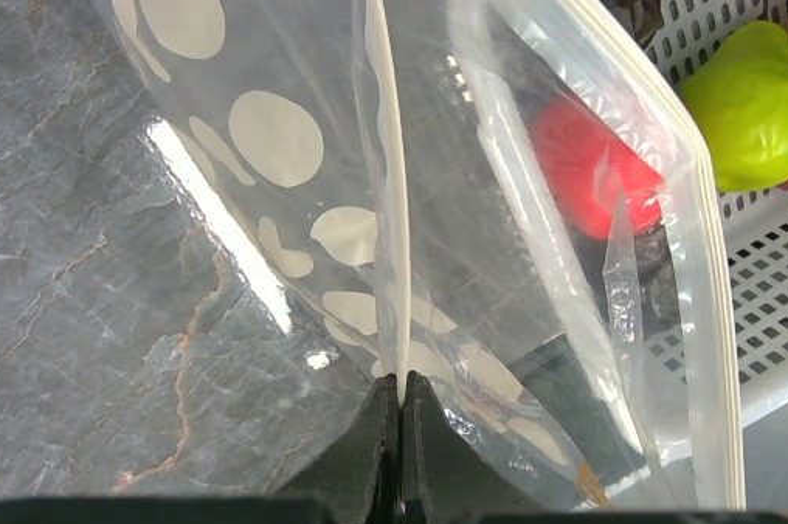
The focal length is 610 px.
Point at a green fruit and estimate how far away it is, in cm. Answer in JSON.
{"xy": [753, 99], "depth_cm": 28.2}
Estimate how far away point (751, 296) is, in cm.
34.9
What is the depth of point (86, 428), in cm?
34.1
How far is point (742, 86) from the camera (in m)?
0.285
